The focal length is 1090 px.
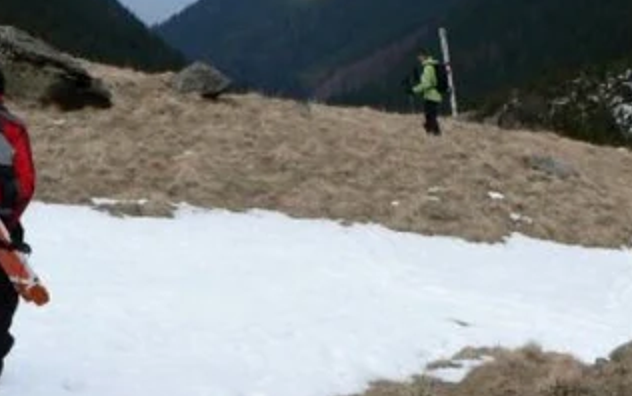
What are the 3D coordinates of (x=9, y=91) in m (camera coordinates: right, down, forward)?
(-6.39, -2.23, 22.77)

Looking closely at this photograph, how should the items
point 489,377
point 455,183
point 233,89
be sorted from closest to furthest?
point 489,377, point 455,183, point 233,89

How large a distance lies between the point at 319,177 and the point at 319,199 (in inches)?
46.3

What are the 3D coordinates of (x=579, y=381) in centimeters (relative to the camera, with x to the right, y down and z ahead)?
(262, 182, 1086)

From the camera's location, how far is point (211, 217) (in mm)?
18552

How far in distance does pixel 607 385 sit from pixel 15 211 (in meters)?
6.14

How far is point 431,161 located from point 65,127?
24.8 ft

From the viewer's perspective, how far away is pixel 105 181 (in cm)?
1938

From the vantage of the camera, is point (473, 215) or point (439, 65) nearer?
point (473, 215)

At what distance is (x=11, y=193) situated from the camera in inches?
335

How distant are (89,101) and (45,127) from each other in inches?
74.3

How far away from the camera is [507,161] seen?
79.5 ft

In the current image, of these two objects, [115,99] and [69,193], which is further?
[115,99]

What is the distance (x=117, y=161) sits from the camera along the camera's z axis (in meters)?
20.3

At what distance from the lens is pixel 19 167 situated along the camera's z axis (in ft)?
28.1

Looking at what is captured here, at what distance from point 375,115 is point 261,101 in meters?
4.07

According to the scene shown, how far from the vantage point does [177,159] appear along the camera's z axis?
68.2 feet

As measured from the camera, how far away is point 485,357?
12.0 m

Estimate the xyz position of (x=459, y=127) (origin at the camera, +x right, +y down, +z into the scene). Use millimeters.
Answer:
(3647, -1811, 27876)

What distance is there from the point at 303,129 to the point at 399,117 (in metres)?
5.86

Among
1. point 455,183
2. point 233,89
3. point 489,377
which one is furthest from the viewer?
point 233,89

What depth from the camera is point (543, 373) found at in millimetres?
11299

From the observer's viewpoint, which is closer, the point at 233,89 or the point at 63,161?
the point at 63,161
